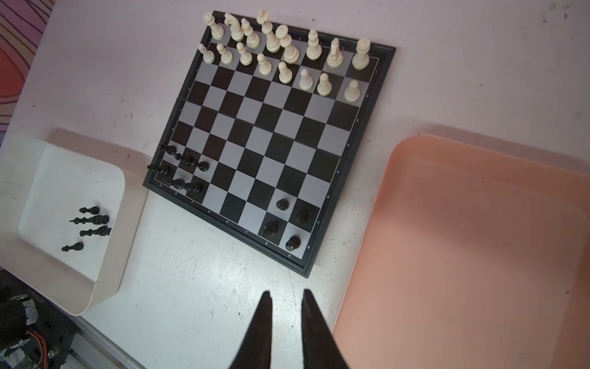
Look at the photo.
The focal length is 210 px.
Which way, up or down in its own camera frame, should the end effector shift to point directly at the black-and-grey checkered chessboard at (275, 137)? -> up
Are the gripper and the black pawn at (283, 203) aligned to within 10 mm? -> no
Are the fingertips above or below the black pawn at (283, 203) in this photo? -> below
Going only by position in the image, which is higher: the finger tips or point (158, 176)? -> point (158, 176)
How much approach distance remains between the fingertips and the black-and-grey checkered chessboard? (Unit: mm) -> approximately 180 mm
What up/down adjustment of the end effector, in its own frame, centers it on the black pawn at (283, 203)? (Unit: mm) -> 30 mm down
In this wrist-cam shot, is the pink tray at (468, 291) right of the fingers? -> yes
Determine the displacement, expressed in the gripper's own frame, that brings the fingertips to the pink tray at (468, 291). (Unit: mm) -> 176 mm right, then 86 mm down, then 69 mm forward
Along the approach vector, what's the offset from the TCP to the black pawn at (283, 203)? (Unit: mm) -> approximately 128 mm
